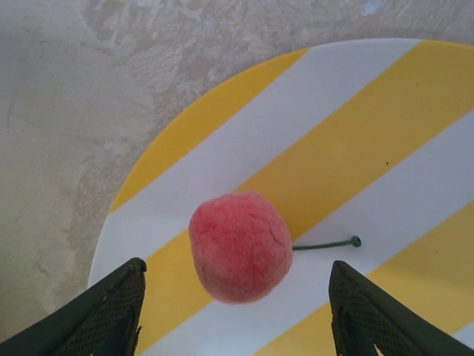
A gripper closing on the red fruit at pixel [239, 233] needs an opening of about 3.6 centimetres.
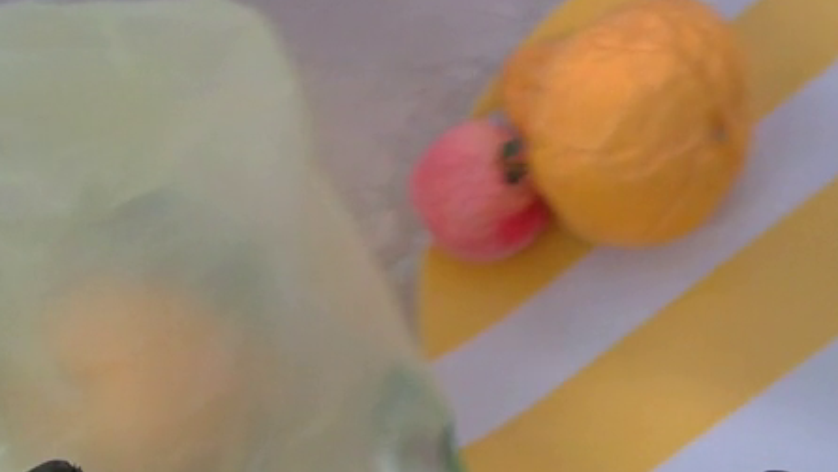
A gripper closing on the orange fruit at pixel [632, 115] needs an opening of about 6.2 centimetres.
